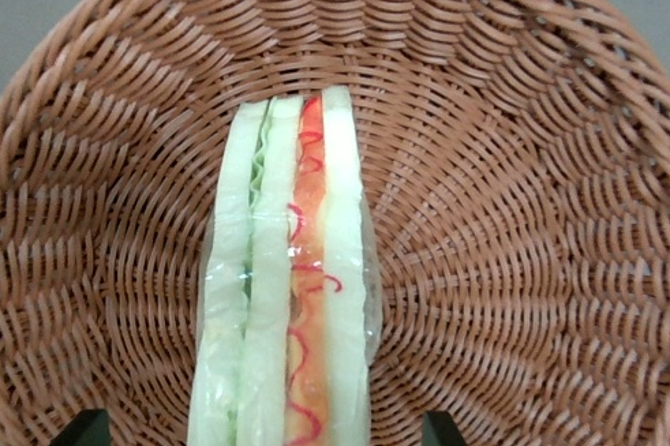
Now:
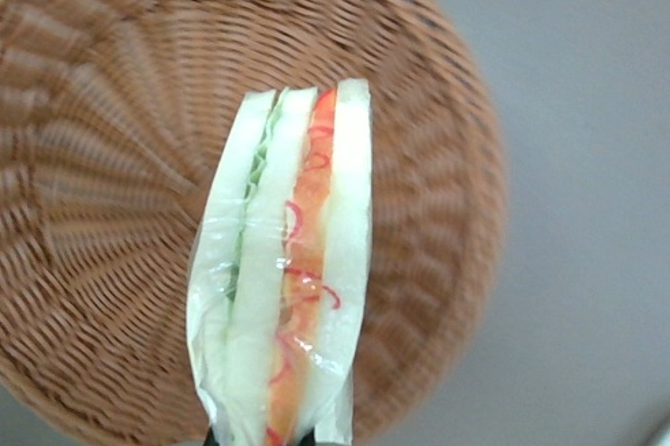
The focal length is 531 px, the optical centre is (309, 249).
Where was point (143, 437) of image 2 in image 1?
out of view
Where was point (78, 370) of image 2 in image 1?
out of view
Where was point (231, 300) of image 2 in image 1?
moved
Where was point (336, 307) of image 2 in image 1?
moved
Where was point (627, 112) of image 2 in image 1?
out of view
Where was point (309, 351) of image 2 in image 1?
moved
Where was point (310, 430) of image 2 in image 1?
moved
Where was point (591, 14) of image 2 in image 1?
out of view
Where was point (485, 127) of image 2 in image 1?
out of view
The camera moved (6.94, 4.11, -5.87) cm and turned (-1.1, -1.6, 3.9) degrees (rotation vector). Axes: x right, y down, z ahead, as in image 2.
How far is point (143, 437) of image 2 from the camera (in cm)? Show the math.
In image 1: out of view, so can't triangulate
Estimated depth ≈ 29.7 cm
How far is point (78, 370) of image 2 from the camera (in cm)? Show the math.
In image 1: out of view, so can't triangulate
Estimated depth ≈ 30.5 cm
